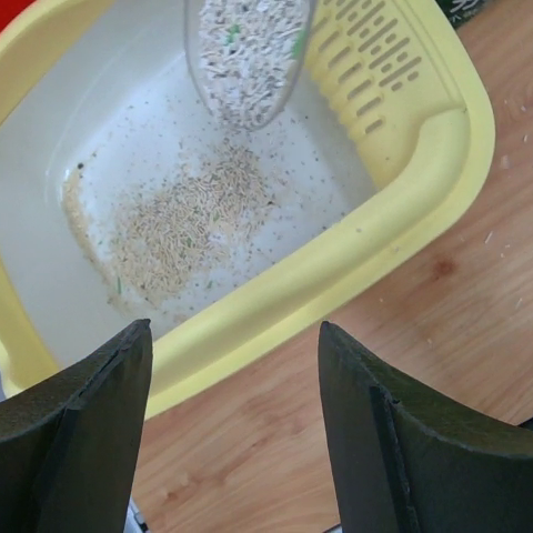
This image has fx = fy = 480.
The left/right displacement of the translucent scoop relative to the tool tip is 4 mm to the right.
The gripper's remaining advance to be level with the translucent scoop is 123 mm.
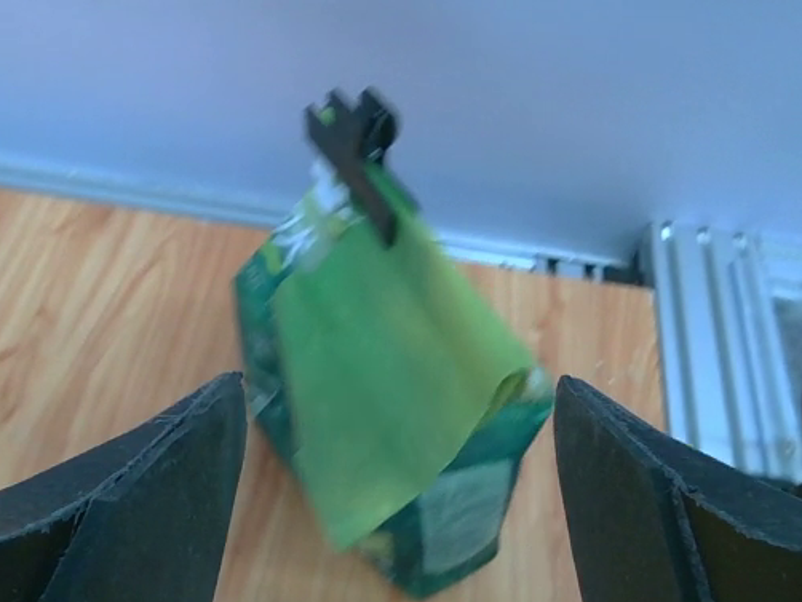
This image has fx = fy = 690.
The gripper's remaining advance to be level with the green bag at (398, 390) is 61 mm.
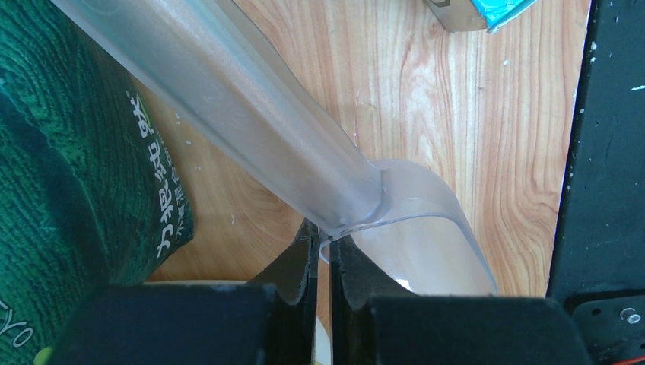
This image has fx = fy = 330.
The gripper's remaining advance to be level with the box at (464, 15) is 50 mm.
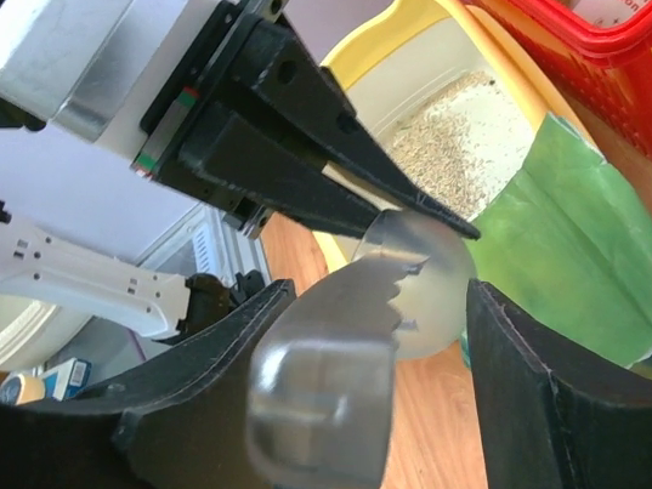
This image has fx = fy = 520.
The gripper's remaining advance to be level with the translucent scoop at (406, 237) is 40 mm.
